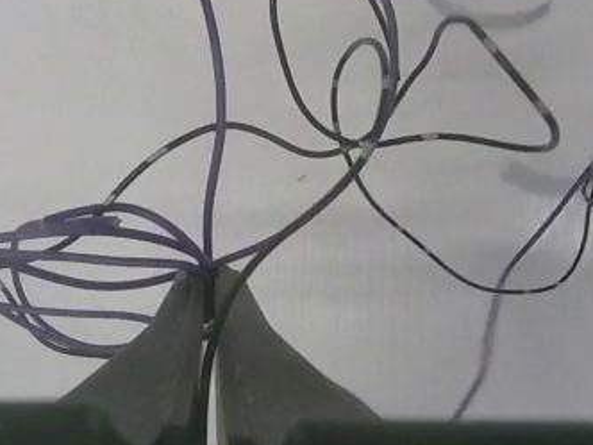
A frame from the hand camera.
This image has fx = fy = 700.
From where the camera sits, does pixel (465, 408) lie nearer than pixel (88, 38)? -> Yes
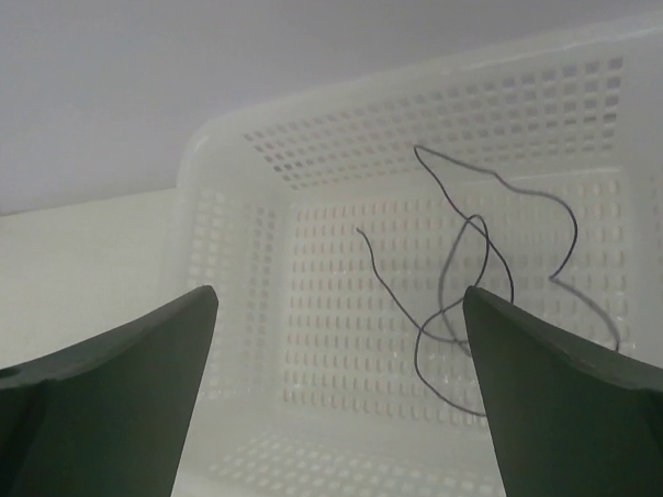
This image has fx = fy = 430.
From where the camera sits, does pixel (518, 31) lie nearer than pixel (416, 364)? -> Yes
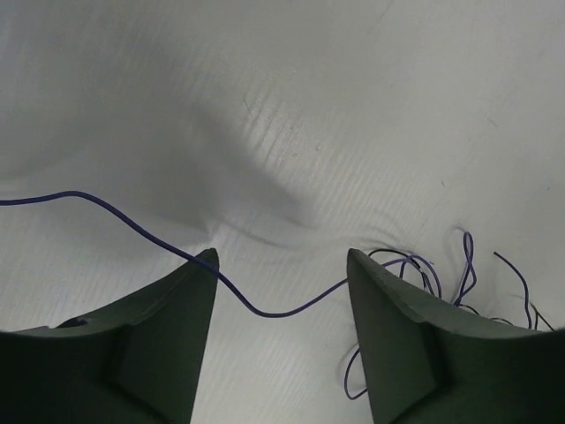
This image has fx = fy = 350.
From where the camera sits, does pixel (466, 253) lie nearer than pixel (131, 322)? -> No
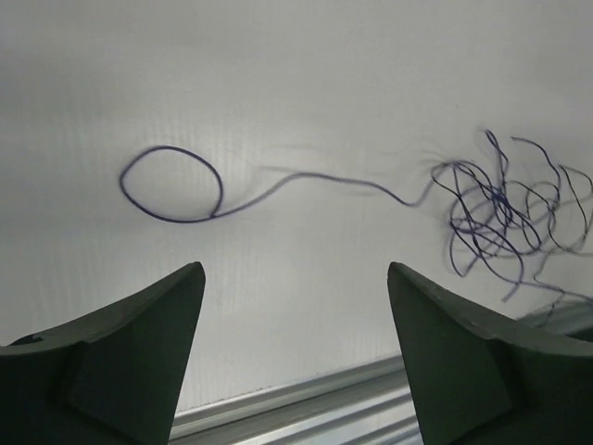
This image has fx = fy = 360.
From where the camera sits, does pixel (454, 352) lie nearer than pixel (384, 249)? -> Yes
